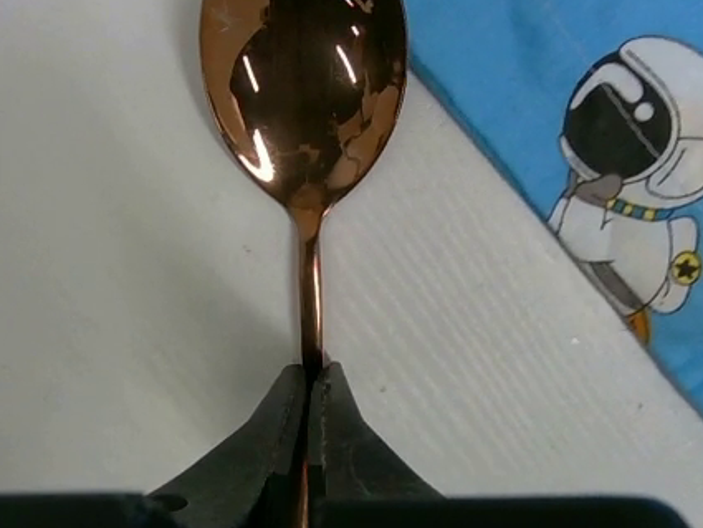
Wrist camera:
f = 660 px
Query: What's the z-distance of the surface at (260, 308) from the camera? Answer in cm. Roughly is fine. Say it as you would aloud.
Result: fourteen centimetres
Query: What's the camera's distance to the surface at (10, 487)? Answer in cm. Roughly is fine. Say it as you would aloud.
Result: fifteen centimetres
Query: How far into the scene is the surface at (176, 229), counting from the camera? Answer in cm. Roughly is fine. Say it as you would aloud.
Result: fourteen centimetres
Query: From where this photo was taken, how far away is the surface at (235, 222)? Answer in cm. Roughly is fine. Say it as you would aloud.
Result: fourteen centimetres
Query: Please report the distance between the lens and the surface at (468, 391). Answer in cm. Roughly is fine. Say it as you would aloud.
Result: fifteen centimetres
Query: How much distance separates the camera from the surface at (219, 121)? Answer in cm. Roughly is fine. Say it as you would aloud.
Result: thirteen centimetres
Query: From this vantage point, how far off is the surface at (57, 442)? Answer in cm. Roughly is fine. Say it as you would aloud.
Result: fifteen centimetres
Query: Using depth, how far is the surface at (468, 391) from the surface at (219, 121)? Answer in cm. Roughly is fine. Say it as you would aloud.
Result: eight centimetres
